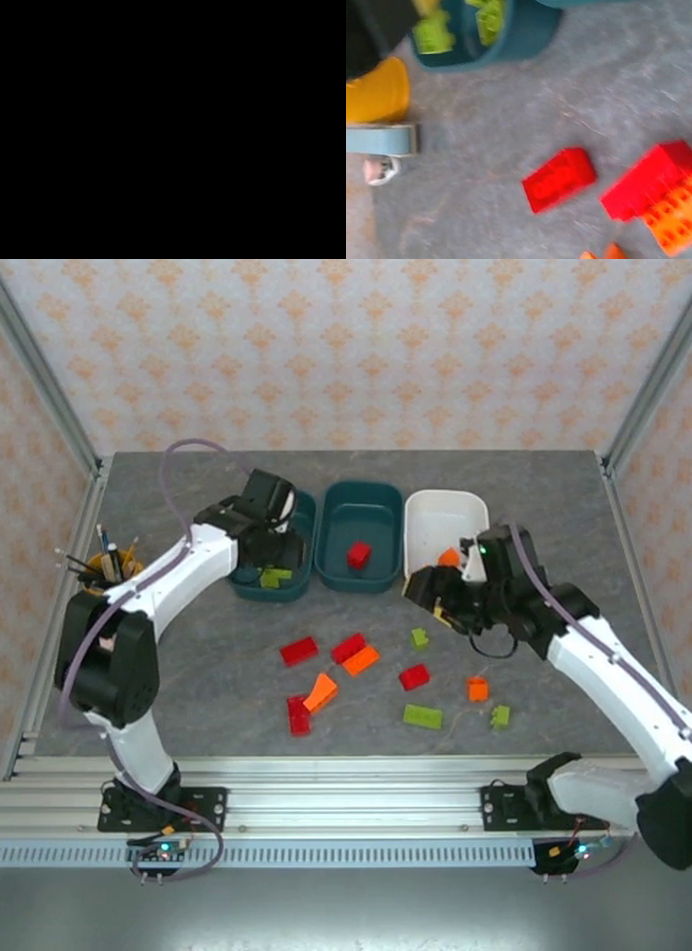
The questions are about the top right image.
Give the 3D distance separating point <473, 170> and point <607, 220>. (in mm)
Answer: The Euclidean distance from point <473, 170> to point <607, 220> measures 184 mm.
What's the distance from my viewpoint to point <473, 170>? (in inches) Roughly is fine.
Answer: Point <473, 170> lies at roughly 19 in from the camera.
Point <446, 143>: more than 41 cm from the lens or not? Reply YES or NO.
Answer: YES
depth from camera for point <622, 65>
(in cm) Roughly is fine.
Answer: The depth of point <622, 65> is 31 cm.
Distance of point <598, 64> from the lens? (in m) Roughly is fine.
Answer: In camera coordinates, point <598, 64> has a depth of 0.33 m.
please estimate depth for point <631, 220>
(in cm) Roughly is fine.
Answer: Point <631, 220> appears at a camera distance of 31 cm.
